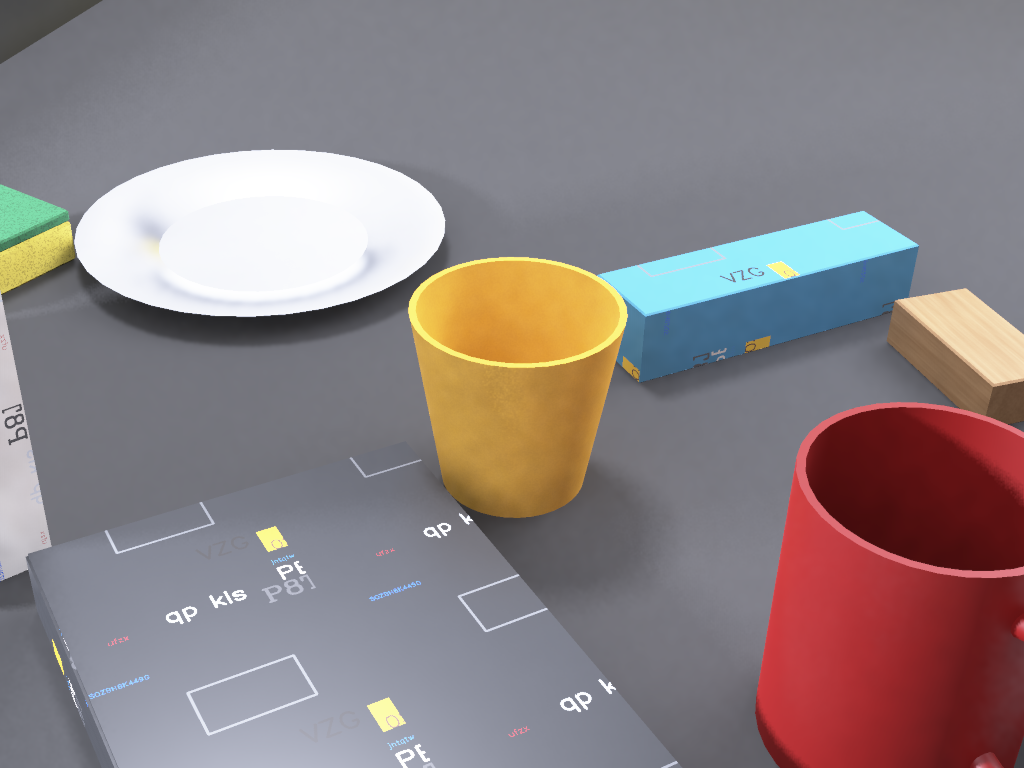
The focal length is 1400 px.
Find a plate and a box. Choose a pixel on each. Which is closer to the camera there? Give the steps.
Plate: at (259, 233), depth ~ 80.2 cm
Box: at (759, 292), depth ~ 69.5 cm
Compare the depths: 69.5 < 80.2
Answer: box
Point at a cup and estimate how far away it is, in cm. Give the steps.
Location: (515, 410)
Edges: (506, 257), (557, 508)
Apparent span = sqrt((557 - 506)**2 + (508 - 257)**2) = 256 px
Real span ~ 11.1 cm
Depth = focal length * real span / apparent span = 1400 * 11.1 / 256 = 60.7 cm
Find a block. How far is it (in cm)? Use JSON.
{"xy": [963, 351], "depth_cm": 67.1}
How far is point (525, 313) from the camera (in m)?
0.62
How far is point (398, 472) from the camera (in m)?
0.57
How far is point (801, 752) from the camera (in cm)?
47.2
